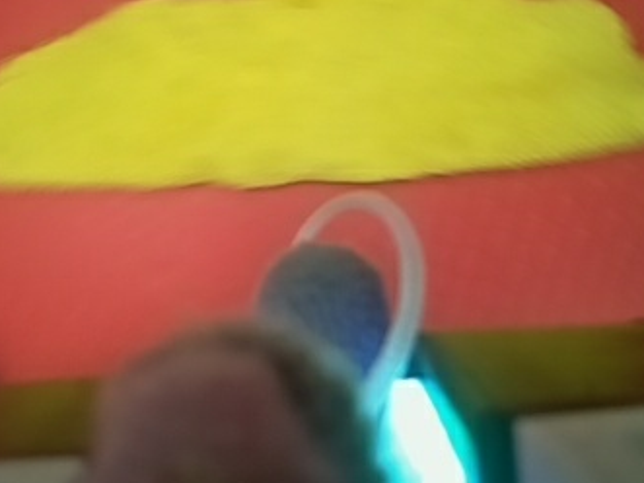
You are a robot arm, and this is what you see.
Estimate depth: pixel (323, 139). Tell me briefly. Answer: The z-distance from the camera to pixel (323, 139) is 188 mm.
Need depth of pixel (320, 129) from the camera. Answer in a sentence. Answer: From the look of it, pixel (320, 129) is 187 mm from the camera.
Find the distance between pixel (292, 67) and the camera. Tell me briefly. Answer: Pixel (292, 67) is at a depth of 182 mm.
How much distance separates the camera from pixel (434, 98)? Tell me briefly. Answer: Measured from the camera, pixel (434, 98) is 194 mm away.
